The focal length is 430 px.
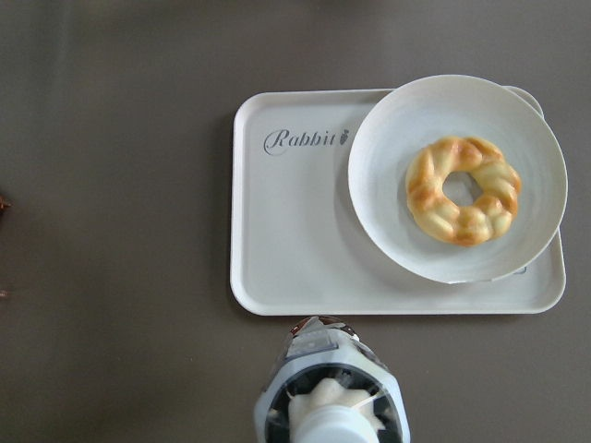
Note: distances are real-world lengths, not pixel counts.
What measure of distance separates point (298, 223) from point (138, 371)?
0.679 feet

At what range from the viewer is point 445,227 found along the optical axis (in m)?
0.387

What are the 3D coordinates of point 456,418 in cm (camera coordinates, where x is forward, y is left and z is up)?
(38.0, -14.3, -17.7)

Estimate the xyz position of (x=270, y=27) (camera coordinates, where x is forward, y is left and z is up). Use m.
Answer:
(0.469, 0.029, 0.212)

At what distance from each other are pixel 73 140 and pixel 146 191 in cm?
10.1

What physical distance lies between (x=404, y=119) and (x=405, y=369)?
24.2 cm

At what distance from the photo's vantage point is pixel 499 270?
0.385 meters

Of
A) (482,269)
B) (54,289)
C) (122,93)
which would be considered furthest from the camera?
(122,93)

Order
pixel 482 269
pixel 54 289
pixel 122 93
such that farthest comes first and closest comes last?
pixel 122 93, pixel 54 289, pixel 482 269

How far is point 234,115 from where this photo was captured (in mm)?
451

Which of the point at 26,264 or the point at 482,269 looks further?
the point at 26,264

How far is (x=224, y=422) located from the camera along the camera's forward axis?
390mm

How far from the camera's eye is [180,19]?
0.477 m

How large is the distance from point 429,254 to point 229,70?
0.284 metres

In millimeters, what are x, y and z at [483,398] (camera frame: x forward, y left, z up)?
(382, -167, -160)

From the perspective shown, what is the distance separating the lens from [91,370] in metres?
0.405

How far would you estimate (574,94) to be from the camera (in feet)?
1.426

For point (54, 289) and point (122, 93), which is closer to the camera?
point (54, 289)

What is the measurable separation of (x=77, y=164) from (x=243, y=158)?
0.177 metres

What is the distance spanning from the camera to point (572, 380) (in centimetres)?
38.1

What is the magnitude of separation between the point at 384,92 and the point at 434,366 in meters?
0.273

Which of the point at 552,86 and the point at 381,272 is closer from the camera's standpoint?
the point at 381,272

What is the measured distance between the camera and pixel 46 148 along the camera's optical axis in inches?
17.90
